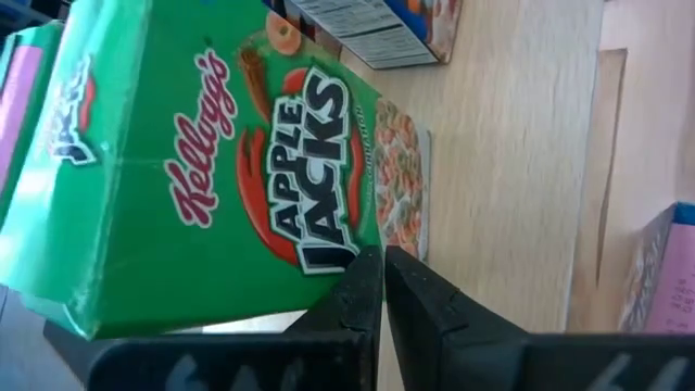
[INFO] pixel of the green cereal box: <217, 163>
